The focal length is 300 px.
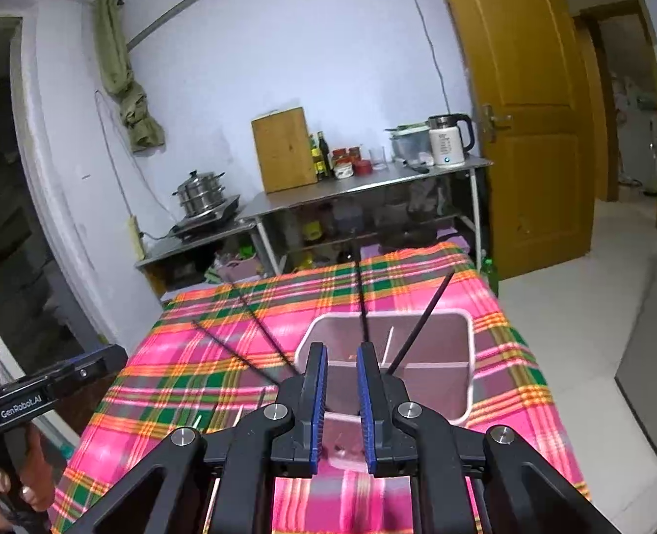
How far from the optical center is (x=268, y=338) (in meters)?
0.463

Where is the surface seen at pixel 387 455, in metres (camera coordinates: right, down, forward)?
(0.015, 0.048, 0.065)

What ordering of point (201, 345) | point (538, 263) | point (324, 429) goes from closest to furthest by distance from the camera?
point (324, 429)
point (201, 345)
point (538, 263)

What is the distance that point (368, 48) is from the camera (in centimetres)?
132.9

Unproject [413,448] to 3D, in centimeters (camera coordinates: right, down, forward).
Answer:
(2.2, 4.7, 6.6)

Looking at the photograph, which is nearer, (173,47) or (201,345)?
(201,345)

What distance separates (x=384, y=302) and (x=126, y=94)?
6.172 ft

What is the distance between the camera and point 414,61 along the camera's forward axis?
134.5cm

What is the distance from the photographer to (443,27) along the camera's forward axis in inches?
48.26

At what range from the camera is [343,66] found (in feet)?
4.554

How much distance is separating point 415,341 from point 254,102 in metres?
1.650

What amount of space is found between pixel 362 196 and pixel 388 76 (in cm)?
71.0

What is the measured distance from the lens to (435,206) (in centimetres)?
152.6

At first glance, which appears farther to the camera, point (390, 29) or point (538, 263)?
point (538, 263)

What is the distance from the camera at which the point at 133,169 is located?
4.628 ft

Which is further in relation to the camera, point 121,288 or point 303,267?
point 303,267

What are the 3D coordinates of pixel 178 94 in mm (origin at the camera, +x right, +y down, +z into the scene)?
(-904, -1033, 1435)

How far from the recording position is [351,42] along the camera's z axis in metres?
1.317

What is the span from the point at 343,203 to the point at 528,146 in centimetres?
105.1

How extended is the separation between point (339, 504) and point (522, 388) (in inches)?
9.28

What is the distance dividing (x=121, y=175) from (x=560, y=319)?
2.394 metres

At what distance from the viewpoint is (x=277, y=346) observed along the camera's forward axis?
44.6cm

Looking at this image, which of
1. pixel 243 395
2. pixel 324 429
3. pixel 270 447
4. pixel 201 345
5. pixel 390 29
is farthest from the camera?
pixel 390 29
